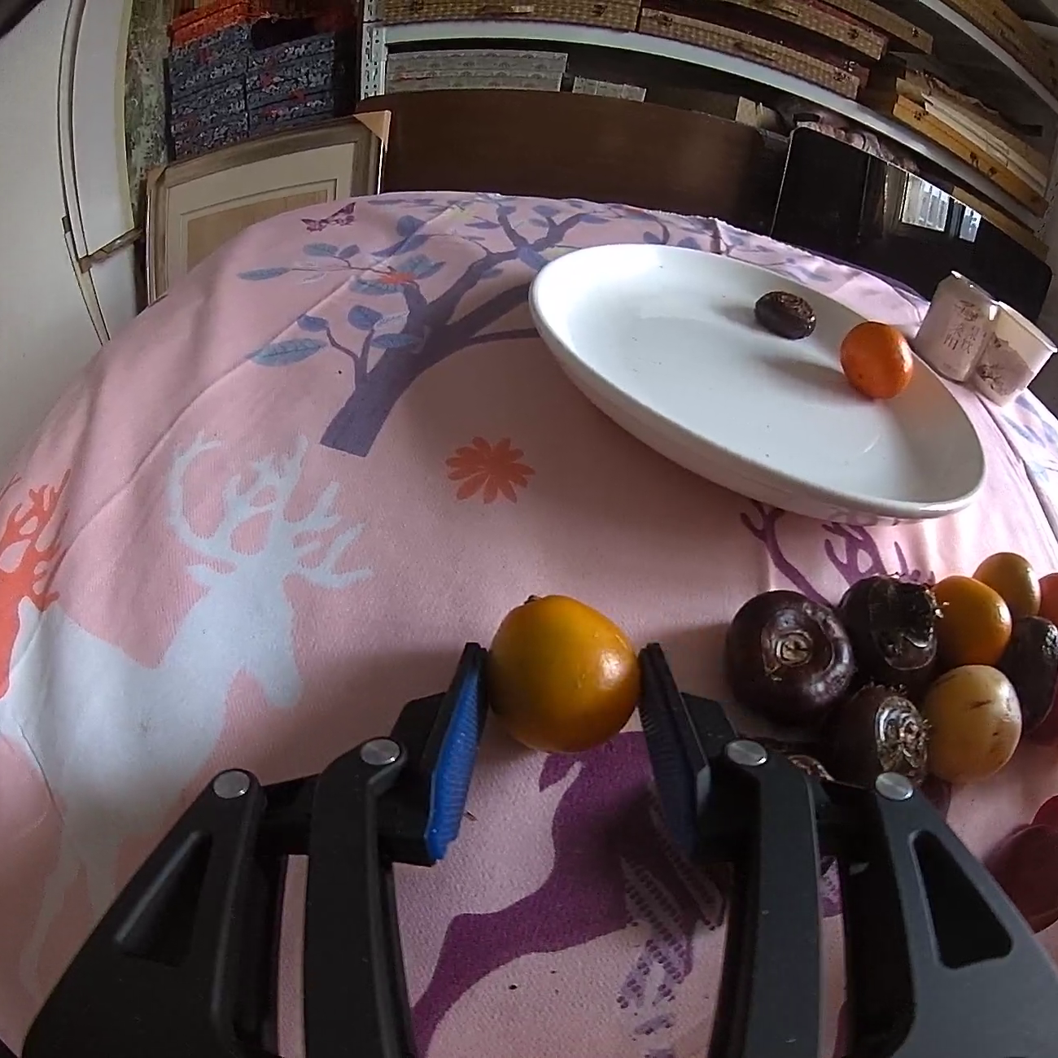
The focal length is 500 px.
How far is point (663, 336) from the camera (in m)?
0.262
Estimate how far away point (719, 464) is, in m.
0.152
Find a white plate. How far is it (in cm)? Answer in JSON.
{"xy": [731, 455], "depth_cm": 14.9}
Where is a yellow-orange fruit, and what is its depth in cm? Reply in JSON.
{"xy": [563, 673], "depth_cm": 10.4}
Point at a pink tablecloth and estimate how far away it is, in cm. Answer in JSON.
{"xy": [259, 455], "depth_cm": 17.5}
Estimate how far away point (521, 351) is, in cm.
24.0
